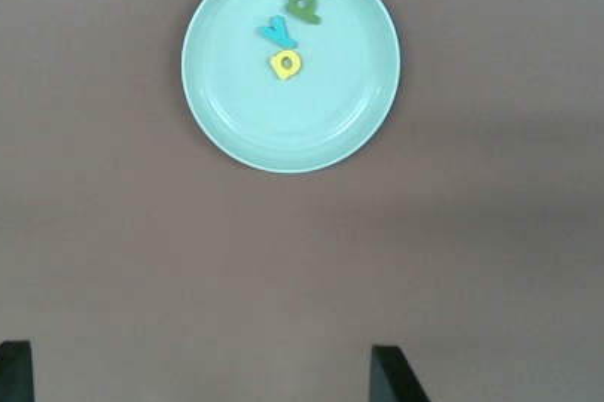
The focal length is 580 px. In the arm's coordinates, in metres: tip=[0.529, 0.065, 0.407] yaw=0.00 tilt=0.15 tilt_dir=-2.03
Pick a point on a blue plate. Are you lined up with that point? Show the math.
Blue plate: at (275, 119)
Where the gripper would land: (256, 105)
Gap right in the picture ~ 0.018 m
Gap up in the picture ~ -0.014 m
Picture right, in the arm's axes = (cos(yaw), sin(yaw)) = (cos(0.00), sin(0.00)) = (1.000, 0.000)
Picture up, in the arm's axes = (-sin(yaw), cos(yaw)) = (0.000, 1.000)
Move = gap right * picture right + gap up * picture up = 0.018 * (1.000, 0.000) + (-0.014) * (0.000, 1.000) = (0.018, -0.014) m
Target = tip + move = (0.529, 0.065) + (0.018, -0.014) = (0.547, 0.051) m
Length of the move = sqrt(0.018**2 + (-0.014)**2) = 0.023 m
Lined up (within 0.02 m)? 0.023 >= 0.02, so no
